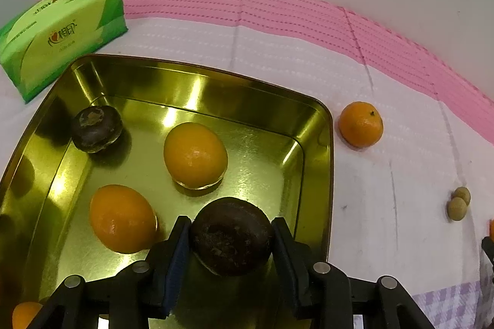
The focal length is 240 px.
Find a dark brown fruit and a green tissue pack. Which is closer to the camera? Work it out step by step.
Dark brown fruit: pixel (231, 232), depth ≈ 9.7 cm
Green tissue pack: pixel (79, 18), depth ≈ 15.0 cm
Depths: 9.7 < 15.0
Answer: dark brown fruit
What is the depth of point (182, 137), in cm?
12.6
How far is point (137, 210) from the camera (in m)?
0.11
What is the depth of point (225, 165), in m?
0.13
